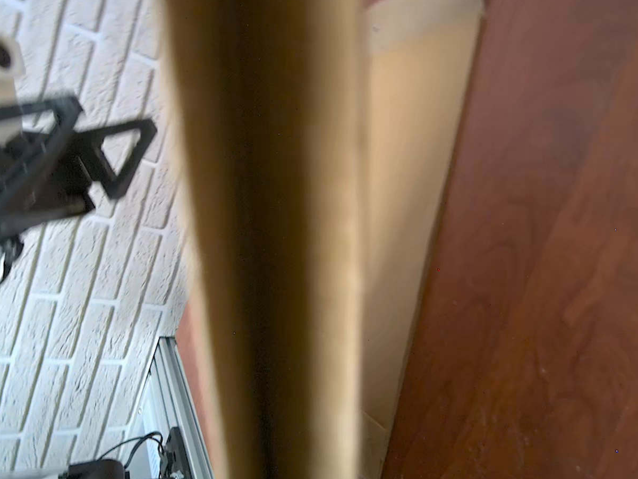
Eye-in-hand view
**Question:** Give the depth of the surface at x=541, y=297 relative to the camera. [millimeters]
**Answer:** The camera is 199 millimeters from the surface at x=541, y=297.

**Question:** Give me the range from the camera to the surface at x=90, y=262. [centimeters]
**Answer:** Estimated at 61.9 centimeters.

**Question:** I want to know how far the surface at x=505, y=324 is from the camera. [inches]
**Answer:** Somewhere near 8.3 inches.

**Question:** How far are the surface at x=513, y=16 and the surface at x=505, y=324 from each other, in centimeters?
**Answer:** approx 18.8 centimeters

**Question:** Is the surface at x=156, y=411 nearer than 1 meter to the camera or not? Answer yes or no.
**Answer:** yes

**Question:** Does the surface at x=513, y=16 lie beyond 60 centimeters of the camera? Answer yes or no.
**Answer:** no

